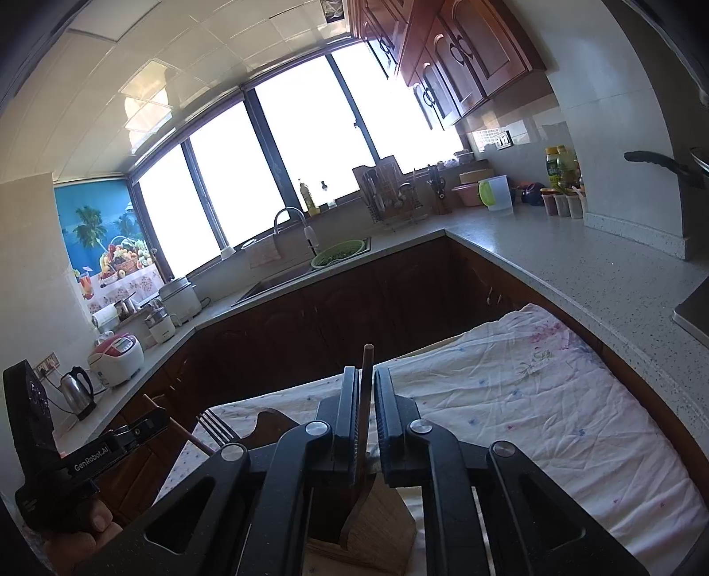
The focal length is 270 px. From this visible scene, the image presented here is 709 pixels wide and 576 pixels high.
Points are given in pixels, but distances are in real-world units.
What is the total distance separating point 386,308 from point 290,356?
57.0cm

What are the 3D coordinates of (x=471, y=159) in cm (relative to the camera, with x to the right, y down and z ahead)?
(73.5, -96.0, 152.3)

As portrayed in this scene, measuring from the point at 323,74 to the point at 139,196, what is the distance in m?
1.881

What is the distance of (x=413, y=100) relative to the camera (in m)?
1.392

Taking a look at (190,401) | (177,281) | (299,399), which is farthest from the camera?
(177,281)

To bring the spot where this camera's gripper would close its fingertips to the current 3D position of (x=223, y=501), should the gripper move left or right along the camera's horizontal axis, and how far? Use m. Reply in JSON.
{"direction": "left", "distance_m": 0.033}

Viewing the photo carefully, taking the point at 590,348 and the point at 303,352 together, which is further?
the point at 303,352

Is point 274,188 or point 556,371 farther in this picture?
point 274,188

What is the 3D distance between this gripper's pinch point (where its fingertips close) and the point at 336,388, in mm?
373

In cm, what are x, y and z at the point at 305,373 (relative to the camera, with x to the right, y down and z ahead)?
(-29.8, 38.0, 144.5)

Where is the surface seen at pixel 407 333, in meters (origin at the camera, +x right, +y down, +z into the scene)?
(0.231, 0.143, 1.327)

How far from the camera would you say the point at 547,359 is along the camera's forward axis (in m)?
0.332

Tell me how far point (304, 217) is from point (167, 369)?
46.19 inches

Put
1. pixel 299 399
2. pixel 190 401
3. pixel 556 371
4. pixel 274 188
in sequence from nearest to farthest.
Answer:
pixel 556 371
pixel 299 399
pixel 190 401
pixel 274 188

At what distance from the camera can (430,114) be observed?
127.5cm

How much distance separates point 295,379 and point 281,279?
618 millimetres

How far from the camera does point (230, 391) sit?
4.871 ft

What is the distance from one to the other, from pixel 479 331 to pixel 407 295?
79.7 cm

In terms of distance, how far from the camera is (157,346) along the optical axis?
129.5 cm

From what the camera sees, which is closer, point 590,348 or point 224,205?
point 590,348

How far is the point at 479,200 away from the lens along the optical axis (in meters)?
1.313

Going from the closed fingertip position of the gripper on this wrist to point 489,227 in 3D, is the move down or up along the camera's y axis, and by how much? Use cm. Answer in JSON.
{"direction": "up", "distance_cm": 31.0}

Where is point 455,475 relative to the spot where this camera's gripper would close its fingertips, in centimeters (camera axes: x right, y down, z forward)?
(2.3, 0.6, -7.4)

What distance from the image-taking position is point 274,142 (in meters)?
1.642

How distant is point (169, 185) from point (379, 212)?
5.956ft

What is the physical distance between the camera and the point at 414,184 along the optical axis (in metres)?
1.412

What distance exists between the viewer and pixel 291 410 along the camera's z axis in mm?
467
